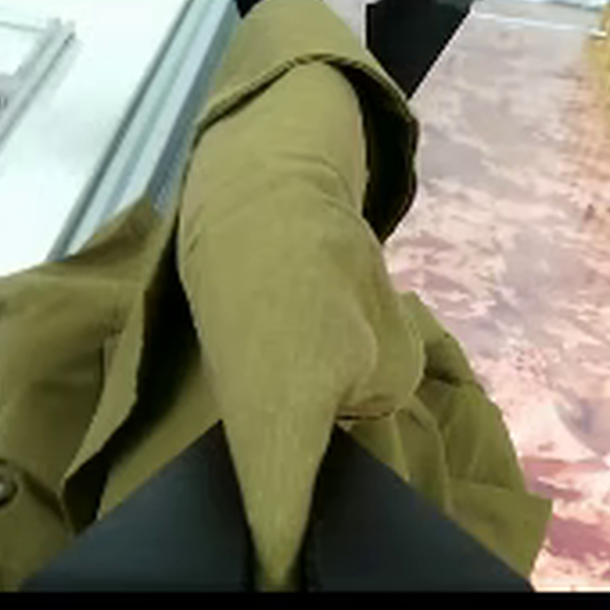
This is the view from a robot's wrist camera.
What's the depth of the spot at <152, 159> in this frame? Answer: 66.3 cm
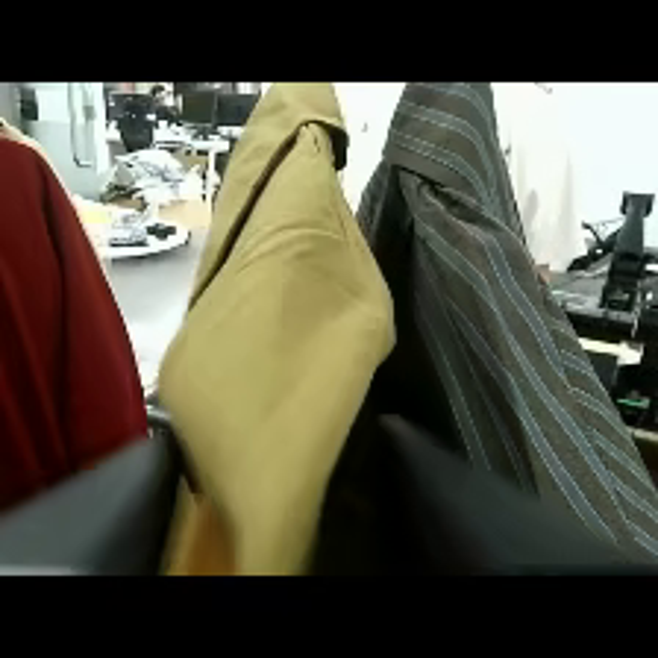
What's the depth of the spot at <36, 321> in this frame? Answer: 80.5 cm
